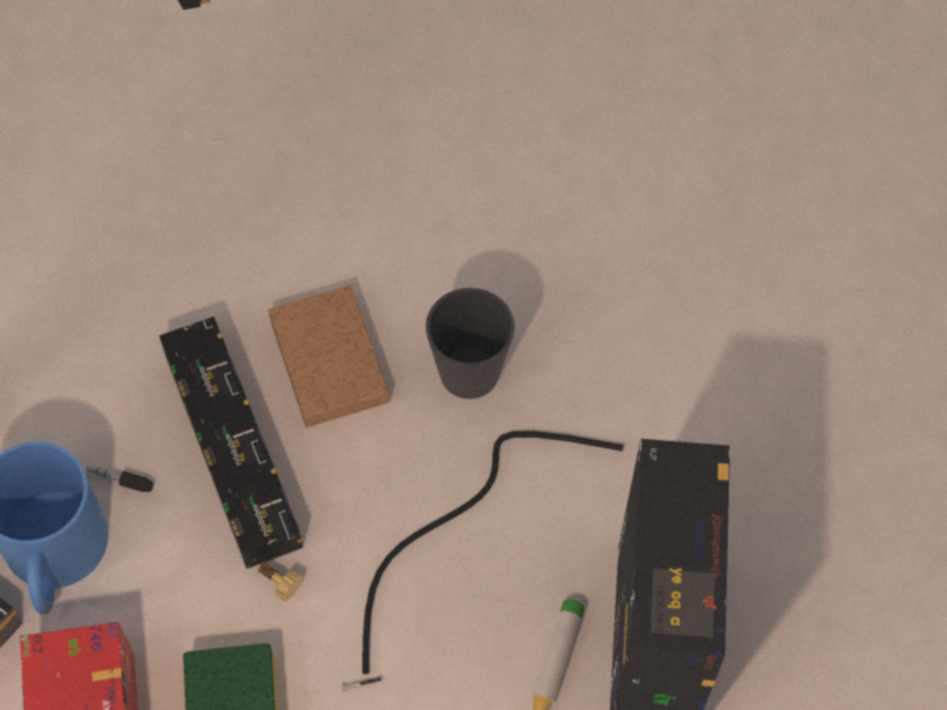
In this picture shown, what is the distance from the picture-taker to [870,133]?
1668 millimetres

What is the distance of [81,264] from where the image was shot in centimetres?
160.1

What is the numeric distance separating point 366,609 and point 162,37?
0.579m

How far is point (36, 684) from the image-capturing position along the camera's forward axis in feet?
4.454

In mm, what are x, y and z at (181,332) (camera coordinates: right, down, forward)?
(-237, -18, 1530)

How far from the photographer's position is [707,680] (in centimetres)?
128.6

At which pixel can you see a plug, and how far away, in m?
[123,478], 1.499 m

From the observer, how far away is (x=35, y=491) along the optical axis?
1.491 meters

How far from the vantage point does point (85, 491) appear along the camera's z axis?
1405mm

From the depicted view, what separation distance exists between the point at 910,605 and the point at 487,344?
0.394 metres

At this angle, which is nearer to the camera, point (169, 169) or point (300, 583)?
point (300, 583)

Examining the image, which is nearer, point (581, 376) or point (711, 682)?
point (711, 682)

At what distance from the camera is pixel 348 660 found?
56.89 inches

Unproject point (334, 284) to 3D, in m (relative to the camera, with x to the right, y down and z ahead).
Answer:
(-0.117, -0.059, 1.594)

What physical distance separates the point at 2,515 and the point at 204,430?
0.168m

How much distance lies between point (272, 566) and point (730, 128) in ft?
1.845

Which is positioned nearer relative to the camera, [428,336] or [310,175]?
[428,336]

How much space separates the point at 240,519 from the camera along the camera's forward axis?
1457 millimetres
